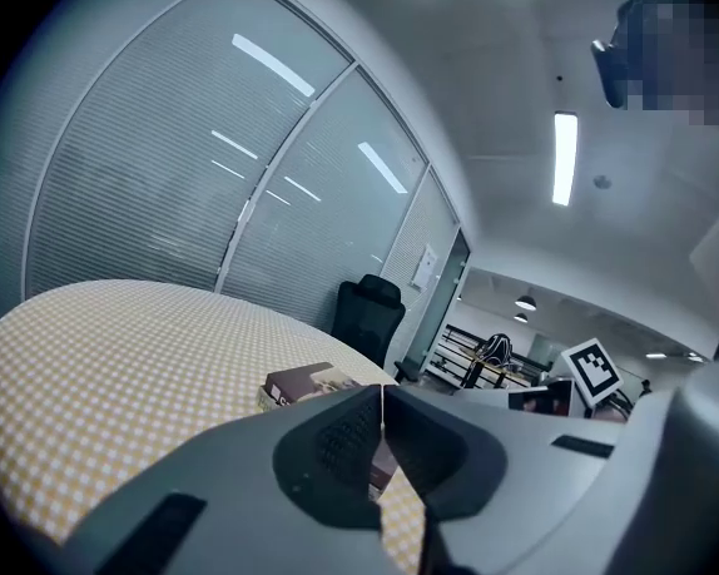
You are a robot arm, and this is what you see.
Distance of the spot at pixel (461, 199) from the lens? 224.1 cm
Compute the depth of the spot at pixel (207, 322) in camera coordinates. 45.8 cm
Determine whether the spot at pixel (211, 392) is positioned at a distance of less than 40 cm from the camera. yes
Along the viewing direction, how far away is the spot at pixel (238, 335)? 48.5 cm
